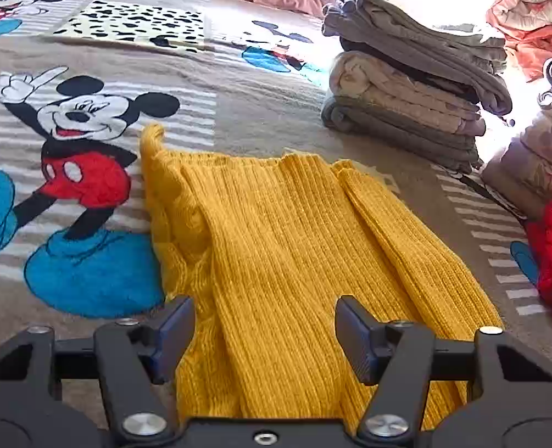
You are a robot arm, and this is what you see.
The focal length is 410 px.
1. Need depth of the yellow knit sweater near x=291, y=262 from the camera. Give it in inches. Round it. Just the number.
11
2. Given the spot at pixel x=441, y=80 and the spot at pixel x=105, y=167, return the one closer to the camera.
spot at pixel x=105, y=167
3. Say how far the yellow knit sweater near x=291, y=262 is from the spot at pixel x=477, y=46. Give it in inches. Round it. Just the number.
17
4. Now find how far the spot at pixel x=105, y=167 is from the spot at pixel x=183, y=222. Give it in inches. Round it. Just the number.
5
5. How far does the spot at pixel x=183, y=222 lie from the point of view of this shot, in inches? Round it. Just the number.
10
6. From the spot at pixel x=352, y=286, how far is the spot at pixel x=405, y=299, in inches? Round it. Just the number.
2
